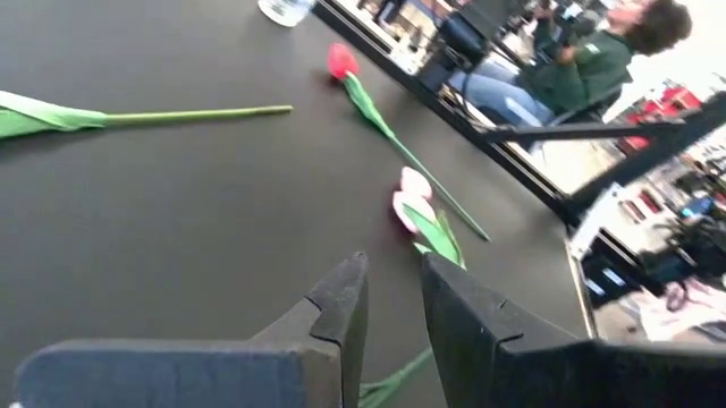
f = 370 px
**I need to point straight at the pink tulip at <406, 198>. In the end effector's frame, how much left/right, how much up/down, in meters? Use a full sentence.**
In the tool frame, pointing the fingers straight at the pink tulip at <406, 198> calls for a shift of 0.032 m right and 0.068 m down.

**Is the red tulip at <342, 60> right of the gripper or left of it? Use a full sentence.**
To center on the red tulip at <342, 60>, the arm must translate left.

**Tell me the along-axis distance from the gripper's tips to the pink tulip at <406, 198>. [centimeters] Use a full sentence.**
The gripper's remaining advance to be level with the pink tulip at <406, 198> is 27.0 cm.

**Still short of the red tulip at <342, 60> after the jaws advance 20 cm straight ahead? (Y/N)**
Y

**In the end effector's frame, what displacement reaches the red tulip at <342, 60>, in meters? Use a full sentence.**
The TCP reaches the red tulip at <342, 60> after a tool-frame translation of 0.043 m left, 0.072 m up and 0.434 m forward.

